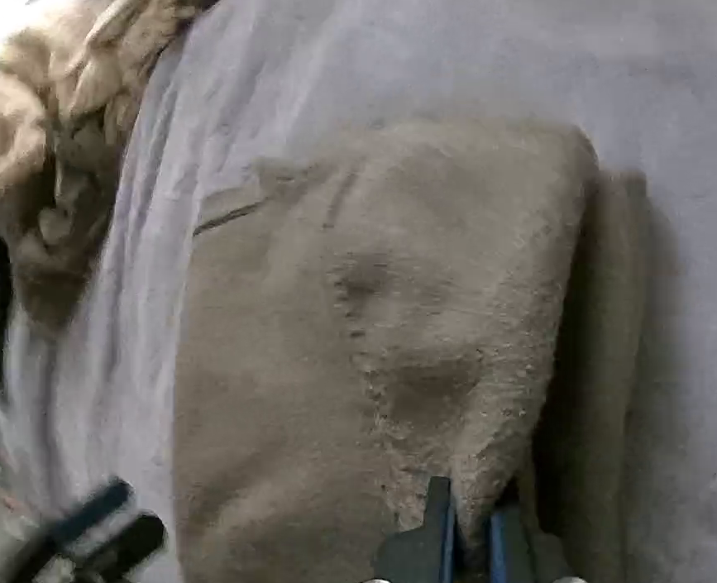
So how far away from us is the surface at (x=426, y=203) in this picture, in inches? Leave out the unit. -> 6.3
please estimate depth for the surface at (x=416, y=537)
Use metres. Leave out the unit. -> 0.091
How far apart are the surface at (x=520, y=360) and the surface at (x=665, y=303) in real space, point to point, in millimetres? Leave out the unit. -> 65
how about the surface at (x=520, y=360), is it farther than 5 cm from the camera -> Yes
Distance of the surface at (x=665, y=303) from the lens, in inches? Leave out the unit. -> 5.5
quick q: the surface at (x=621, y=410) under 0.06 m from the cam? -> No
